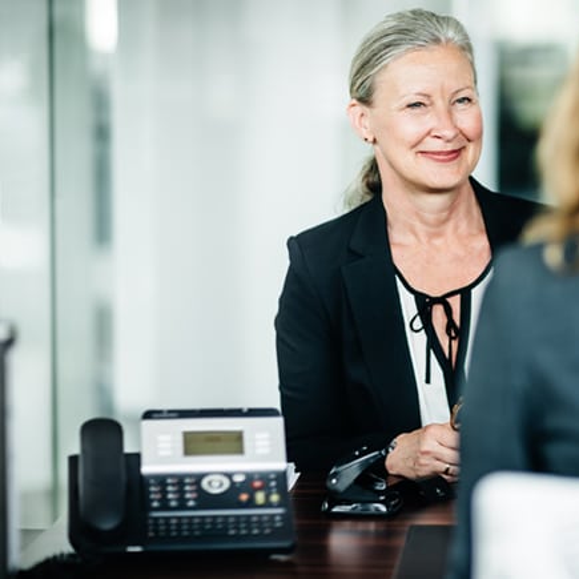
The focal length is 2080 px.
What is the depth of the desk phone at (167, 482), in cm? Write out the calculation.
Edge pixels: (67, 483), (295, 478)
Real size parallel to the image plane: about 24.6 cm
Size in pixels = sqrt((295 - 67)^2 + (483 - 478)^2) = 228 px
Distance = focal length * real size / size in pixels = 2080 * 24.6 / 228 = 224.4 cm
